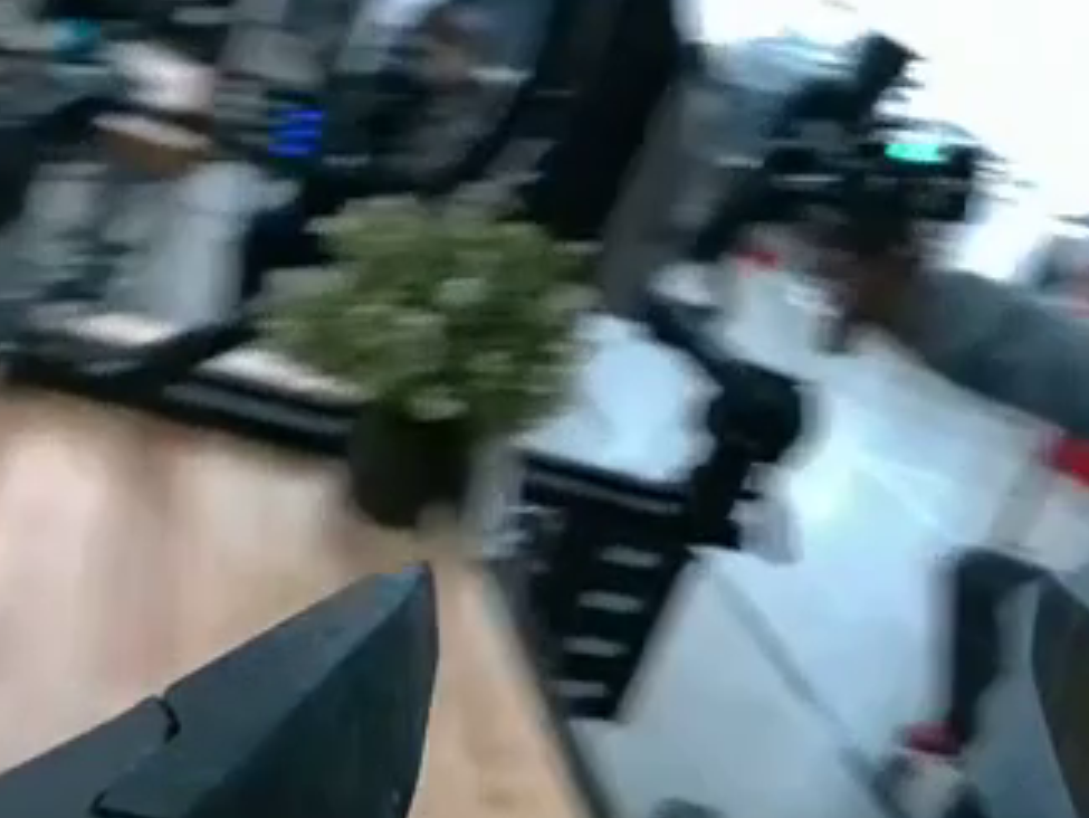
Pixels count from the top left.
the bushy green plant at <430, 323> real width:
19 centimeters
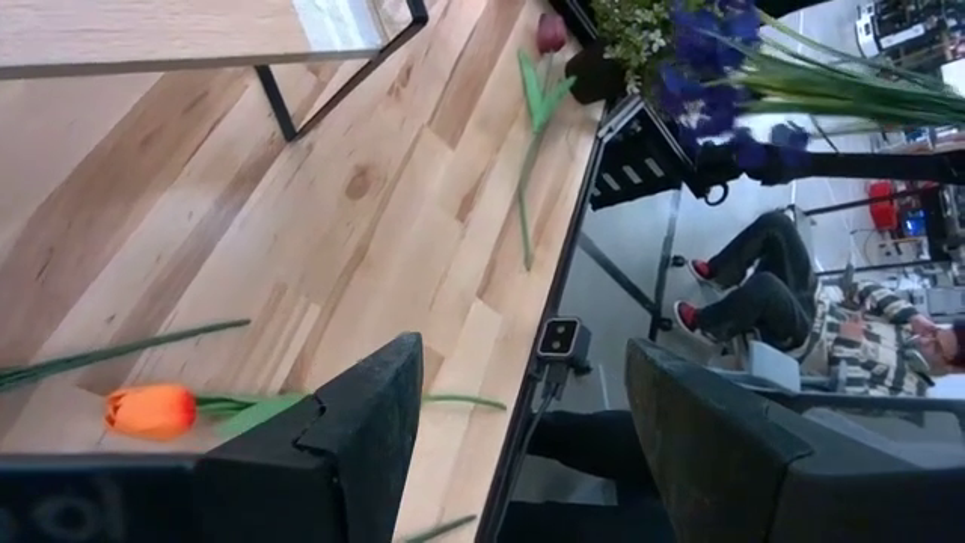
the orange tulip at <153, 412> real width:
3 centimeters
